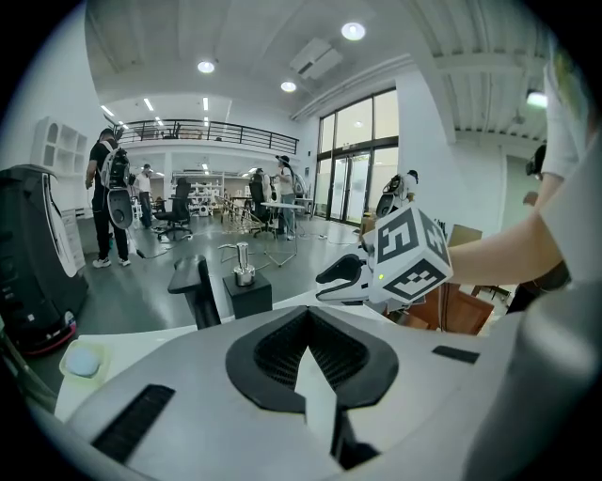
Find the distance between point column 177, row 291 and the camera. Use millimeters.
That's 89 mm.

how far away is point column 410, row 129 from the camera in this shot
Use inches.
That's 85.3 in.

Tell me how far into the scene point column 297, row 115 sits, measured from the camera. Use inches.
About 170.4 in.

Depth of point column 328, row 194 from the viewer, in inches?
It's 188.8 in away.

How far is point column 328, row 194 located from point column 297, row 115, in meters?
3.358 m

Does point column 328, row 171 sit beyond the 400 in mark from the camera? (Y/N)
N.

